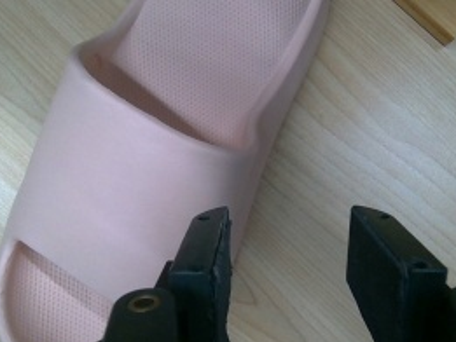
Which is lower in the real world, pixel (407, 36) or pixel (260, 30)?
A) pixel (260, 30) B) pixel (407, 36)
B

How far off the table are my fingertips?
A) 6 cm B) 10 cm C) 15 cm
B

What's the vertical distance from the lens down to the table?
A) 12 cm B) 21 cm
B

